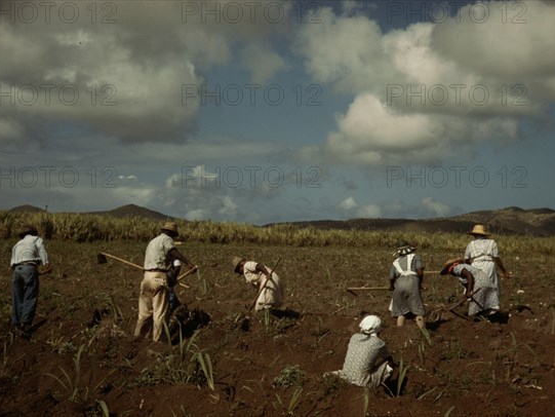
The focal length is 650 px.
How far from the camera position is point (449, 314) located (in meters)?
12.1

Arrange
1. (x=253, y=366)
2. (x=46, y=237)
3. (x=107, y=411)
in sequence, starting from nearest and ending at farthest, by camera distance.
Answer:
(x=107, y=411) < (x=253, y=366) < (x=46, y=237)

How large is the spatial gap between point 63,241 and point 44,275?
10.2 meters

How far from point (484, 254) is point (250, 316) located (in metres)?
4.38

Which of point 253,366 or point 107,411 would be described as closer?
point 107,411

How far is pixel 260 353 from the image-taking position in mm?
9463

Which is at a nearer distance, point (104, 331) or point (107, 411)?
point (107, 411)

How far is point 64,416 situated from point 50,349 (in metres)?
2.08

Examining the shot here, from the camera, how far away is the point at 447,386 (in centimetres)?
787

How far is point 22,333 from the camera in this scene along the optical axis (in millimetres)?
10420

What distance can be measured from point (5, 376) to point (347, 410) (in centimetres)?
427

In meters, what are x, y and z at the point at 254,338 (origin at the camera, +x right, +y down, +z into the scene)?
(-0.35, 1.99, 9.98)

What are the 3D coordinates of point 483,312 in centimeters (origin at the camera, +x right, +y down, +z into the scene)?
(372, 188, 1168)

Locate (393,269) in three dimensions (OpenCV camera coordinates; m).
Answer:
(2.00, 1.06, 11.21)

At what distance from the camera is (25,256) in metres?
11.5

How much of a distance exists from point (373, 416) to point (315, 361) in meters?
2.68

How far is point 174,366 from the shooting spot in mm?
8087

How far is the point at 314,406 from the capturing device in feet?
22.9

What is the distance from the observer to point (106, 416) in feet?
22.2

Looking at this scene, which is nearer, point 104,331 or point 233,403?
point 233,403

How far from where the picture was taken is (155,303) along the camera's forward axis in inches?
420

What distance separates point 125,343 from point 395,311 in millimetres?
4609

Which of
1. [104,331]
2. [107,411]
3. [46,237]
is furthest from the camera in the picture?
[46,237]
